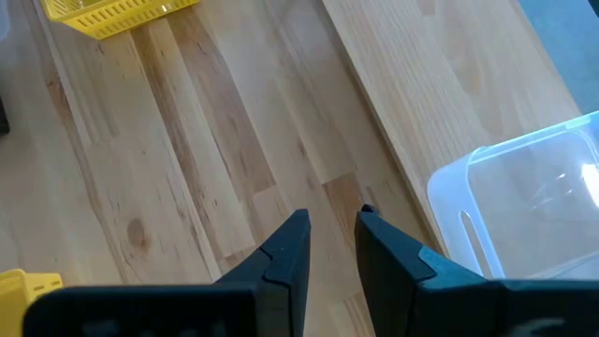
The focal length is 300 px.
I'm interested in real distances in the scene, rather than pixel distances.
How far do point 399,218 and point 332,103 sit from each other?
0.149 metres

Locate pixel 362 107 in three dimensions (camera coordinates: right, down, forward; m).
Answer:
(0.066, -0.072, 0.350)

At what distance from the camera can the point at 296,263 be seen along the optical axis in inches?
2.61

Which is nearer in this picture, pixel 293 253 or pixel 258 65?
pixel 293 253

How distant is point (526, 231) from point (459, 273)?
0.300 m

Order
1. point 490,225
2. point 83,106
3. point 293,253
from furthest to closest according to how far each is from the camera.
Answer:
point 83,106 → point 490,225 → point 293,253

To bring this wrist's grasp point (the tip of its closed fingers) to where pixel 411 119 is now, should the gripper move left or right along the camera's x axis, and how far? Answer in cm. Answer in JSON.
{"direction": "right", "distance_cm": 9.6}

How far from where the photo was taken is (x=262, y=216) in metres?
0.324

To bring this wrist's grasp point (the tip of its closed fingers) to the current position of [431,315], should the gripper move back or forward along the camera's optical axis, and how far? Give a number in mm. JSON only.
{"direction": "back", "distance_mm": 54}

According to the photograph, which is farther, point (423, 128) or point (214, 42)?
point (214, 42)

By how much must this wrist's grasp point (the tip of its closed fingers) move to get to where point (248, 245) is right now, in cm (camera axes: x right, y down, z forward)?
(-7.0, 6.1, 21.0)

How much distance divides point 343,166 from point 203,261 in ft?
0.590

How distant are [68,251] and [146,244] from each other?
77mm

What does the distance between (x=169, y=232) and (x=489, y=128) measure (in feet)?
1.132

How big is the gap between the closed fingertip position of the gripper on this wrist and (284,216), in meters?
0.222

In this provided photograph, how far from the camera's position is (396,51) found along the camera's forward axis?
0.314 metres

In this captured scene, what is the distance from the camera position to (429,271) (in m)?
0.063

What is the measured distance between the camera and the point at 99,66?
1.107 ft

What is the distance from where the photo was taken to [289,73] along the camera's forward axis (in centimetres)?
35.0

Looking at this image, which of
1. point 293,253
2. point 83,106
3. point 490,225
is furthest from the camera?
point 83,106

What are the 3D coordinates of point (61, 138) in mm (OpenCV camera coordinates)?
(-262, -34, 323)

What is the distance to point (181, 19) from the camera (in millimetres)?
352

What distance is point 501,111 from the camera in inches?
12.22

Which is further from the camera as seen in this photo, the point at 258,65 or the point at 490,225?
the point at 258,65

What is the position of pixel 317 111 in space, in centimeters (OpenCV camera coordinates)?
(1.4, -6.5, 34.5)

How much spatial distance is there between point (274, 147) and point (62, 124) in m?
0.231

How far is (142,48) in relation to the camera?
34.4cm
